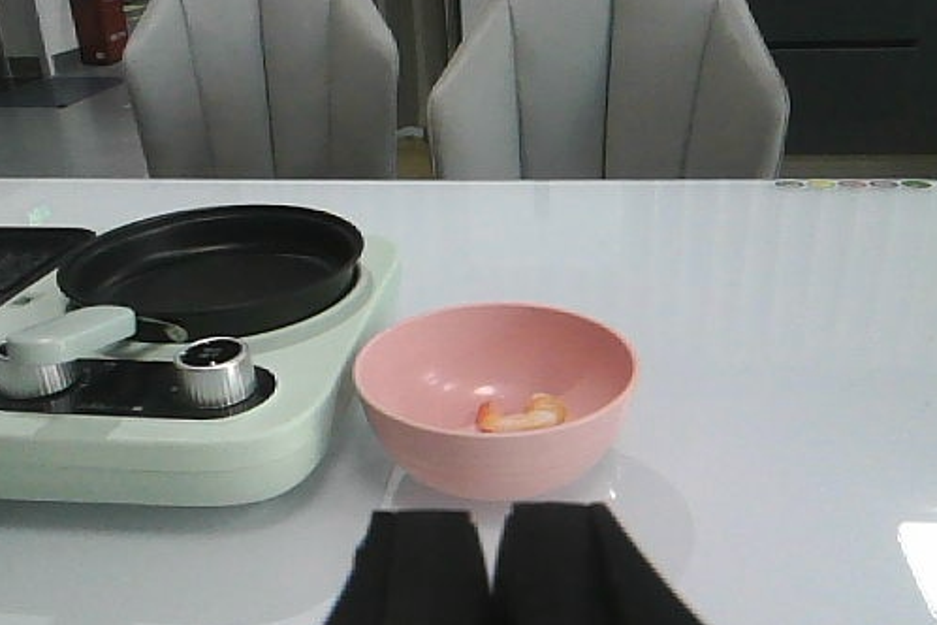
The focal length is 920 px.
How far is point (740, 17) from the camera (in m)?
1.216
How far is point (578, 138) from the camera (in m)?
1.327
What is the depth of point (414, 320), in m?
0.471
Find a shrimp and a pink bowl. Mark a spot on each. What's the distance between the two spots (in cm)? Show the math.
Shrimp: pixel (542, 411), depth ≈ 45.1 cm
Pink bowl: pixel (426, 373), depth ≈ 47.1 cm
Offset in the image plane ≈ 6.0 cm
Depth offset = 47.1 - 45.1 = 2.0 cm
Distance = sqrt(offset in the image plane^2 + depth offset^2) = sqrt(6.0^2 + 2.0^2) = 6.3 cm
